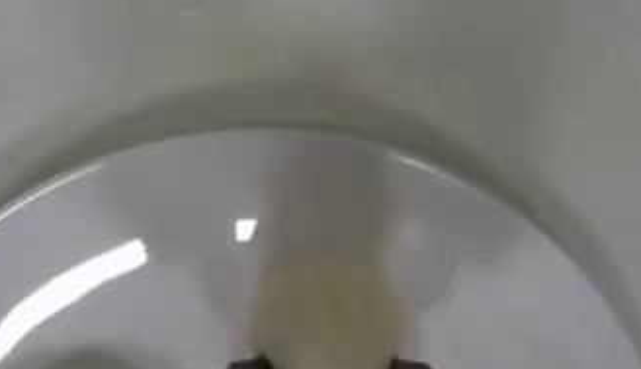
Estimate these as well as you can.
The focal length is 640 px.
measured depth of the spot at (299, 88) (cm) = 25
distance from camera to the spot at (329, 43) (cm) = 25
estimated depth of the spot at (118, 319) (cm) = 22
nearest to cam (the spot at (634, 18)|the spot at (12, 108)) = spot at (12, 108)
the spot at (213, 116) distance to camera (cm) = 24
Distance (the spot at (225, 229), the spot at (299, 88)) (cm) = 6
